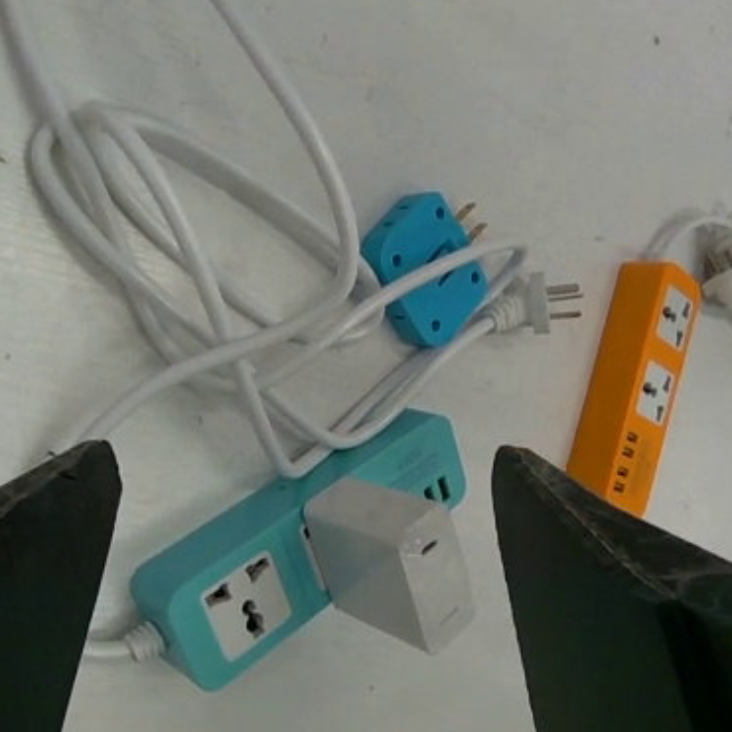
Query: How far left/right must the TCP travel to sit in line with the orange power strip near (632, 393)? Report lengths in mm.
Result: 184 to the right
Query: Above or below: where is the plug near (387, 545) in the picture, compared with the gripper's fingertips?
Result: Below.
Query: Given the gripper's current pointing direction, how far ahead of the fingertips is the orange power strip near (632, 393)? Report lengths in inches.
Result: 8.0
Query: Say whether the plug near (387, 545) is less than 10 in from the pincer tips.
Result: Yes.
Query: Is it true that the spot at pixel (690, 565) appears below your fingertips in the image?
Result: Yes.
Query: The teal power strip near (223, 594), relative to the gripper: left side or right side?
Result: left
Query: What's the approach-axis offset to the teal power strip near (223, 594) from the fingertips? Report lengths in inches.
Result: 1.7
